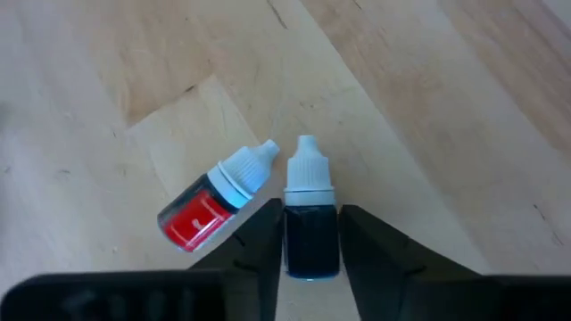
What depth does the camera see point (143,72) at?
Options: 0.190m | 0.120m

0.120m

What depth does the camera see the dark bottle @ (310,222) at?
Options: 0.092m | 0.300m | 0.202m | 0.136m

0.092m

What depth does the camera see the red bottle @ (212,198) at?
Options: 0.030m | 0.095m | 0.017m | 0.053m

0.095m

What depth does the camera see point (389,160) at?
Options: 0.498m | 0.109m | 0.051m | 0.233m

0.109m

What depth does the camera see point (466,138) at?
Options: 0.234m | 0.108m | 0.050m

0.108m

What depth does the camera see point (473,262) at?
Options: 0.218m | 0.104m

0.104m

